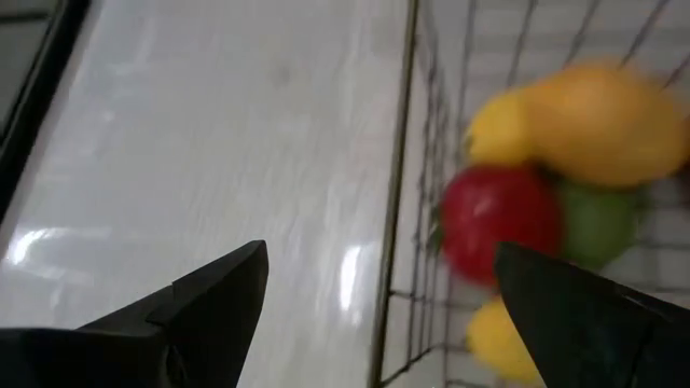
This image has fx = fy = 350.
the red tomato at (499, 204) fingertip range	8.0 cm
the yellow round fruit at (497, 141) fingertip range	10.6 cm
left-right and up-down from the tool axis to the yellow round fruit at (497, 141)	right: 6.6 cm and up: 2.1 cm
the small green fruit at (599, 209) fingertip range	12.4 cm
